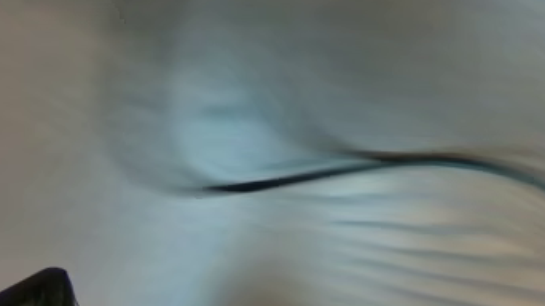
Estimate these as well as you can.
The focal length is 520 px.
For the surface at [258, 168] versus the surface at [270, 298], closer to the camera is the surface at [258, 168].
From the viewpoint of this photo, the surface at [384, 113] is 17.6 cm away.
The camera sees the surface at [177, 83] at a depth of 18.8 cm.
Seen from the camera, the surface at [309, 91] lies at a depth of 17.8 cm.
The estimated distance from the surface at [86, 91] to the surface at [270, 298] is 11.5 cm.
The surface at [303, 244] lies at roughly 21.4 cm from the camera.
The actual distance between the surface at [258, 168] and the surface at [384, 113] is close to 5.3 cm.
